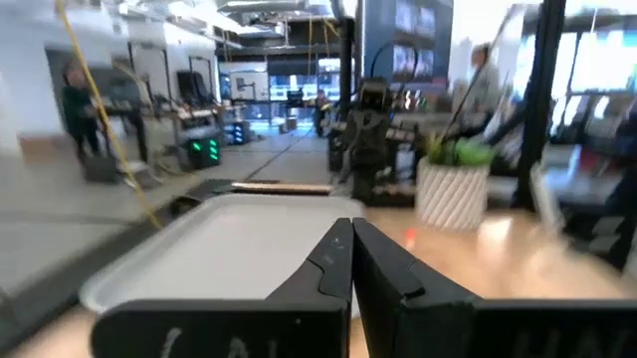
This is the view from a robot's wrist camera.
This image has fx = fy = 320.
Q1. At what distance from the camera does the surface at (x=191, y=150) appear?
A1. 4.41 metres

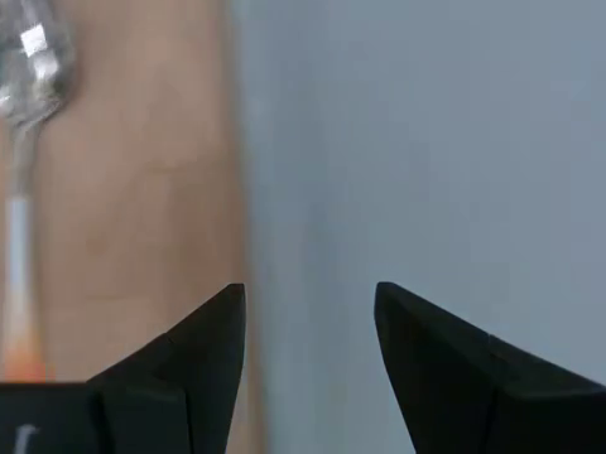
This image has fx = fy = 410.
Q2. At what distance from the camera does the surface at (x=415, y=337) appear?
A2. 0.08 metres

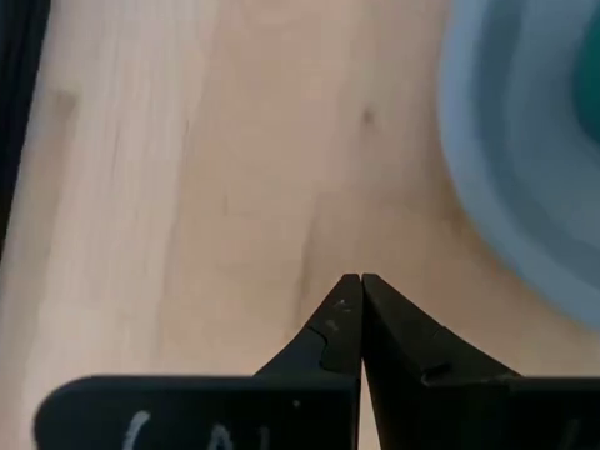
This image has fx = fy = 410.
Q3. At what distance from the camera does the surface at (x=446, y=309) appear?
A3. 0.12 metres

